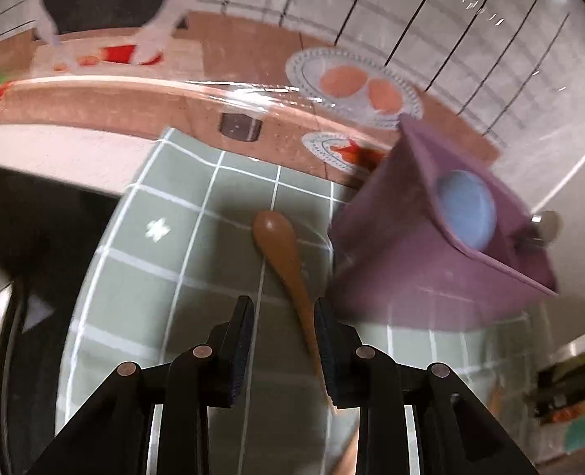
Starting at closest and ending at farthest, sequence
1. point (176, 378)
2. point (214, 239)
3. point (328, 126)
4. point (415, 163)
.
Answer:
point (176, 378) → point (415, 163) → point (214, 239) → point (328, 126)

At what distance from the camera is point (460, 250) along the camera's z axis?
83mm

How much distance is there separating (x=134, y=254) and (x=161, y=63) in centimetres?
14.7

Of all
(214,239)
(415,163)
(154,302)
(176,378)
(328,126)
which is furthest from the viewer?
(328,126)

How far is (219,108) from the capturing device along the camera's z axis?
0.570 ft

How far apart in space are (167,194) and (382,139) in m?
0.176

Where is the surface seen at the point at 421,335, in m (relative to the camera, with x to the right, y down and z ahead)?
(0.106, 0.080, 0.178)

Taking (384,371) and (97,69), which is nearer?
(384,371)

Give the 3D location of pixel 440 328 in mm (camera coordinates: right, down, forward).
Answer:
(128, 78, 182)

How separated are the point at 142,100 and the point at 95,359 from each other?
0.192 metres

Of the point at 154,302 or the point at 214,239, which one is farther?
the point at 214,239

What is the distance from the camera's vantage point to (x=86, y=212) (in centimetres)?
13.2

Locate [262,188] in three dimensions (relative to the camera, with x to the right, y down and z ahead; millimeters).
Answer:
(-23, -39, 199)

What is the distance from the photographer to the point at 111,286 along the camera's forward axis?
0.115 m

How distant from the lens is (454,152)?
132mm

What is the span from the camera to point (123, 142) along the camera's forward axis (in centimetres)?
17.8

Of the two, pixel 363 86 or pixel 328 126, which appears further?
pixel 328 126

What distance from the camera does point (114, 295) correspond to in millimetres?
114

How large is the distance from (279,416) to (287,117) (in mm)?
204

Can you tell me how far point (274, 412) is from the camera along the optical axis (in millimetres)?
118

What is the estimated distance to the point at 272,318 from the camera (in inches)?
5.90

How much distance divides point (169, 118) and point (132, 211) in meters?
0.090

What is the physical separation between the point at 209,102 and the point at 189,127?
29 mm
